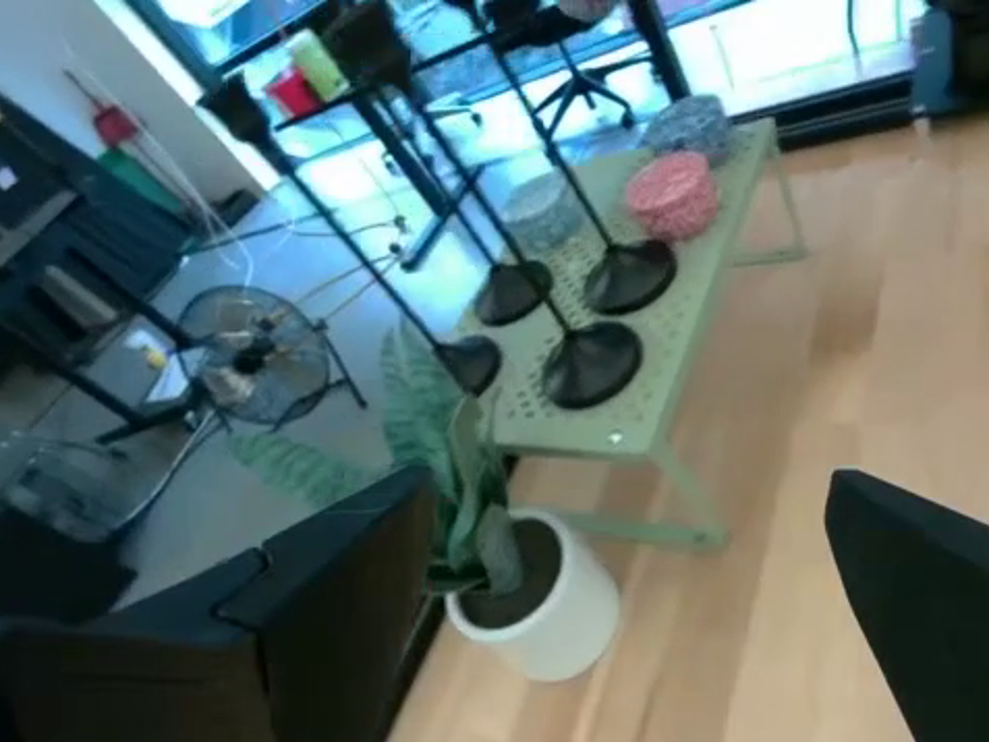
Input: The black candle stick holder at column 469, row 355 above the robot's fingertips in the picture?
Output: Yes
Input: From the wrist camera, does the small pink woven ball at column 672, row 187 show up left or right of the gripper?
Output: Right
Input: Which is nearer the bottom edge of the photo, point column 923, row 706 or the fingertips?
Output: Point column 923, row 706
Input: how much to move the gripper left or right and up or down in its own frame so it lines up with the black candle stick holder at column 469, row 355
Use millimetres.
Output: Left: 80 mm, then down: 92 mm
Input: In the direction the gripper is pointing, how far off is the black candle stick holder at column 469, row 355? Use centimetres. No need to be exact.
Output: 36 cm
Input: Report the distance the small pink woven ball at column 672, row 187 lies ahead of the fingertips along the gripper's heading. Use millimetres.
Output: 375 mm
